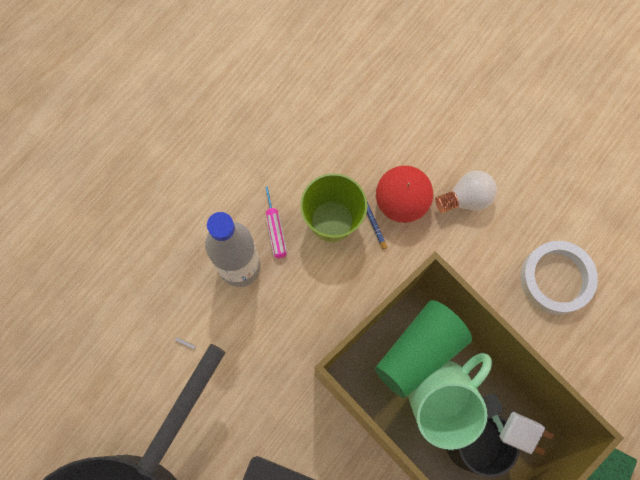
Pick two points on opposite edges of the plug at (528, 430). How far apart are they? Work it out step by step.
Actual span ≈ 3.7 cm
Opposite edges: (520, 449), (533, 421)
Span in the image = √((533 − 520)² + (449 − 421)²) = 31 px
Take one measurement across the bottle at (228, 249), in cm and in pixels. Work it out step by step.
Actual span ≈ 5.9 cm
Opposite edges: (208, 256), (253, 241)
Span in the image = √((253 − 208)² + (256 − 241)²) = 47 px
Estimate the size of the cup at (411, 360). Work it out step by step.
Actual span ≈ 11.6 cm
Opposite edges: (387, 385), (456, 315)
Span in the image = √((456 − 387)² + (385 − 315)²) = 98 px
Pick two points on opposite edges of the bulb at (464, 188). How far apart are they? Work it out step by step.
Actual span ≈ 4.7 cm
Opposite edges: (464, 175), (466, 208)
Span in the image = √((466 − 464)² + (208 − 175)²) = 33 px
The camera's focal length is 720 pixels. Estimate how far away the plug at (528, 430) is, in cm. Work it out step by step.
Depth = focal length × actual span ÷ span in the image = 720 × 3.7 ÷ 31 = 85.9 cm
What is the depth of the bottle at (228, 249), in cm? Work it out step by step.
Depth = focal length × actual span ÷ span in the image = 720 × 5.9 ÷ 47 = 90.4 cm
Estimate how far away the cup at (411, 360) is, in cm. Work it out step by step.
Depth = focal length × actual span ÷ span in the image = 720 × 11.6 ÷ 98 = 85.2 cm
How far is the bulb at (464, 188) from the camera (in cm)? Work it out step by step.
Depth = focal length × actual span ÷ span in the image = 720 × 4.7 ÷ 33 = 102.5 cm
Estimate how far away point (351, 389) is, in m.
0.99
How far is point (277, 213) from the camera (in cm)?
103.7
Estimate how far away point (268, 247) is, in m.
1.04
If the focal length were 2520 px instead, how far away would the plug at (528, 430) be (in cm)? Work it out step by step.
Depth = focal length × actual span ÷ span in the image = 2520 × 3.7 ÷ 31 = 300.8 cm
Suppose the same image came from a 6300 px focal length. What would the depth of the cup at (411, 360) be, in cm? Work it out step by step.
Depth = focal length × actual span ÷ span in the image = 6300 × 11.6 ÷ 98 = 745.7 cm
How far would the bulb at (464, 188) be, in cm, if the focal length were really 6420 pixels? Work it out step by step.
Depth = focal length × actual span ÷ span in the image = 6420 × 4.7 ÷ 33 = 914.4 cm
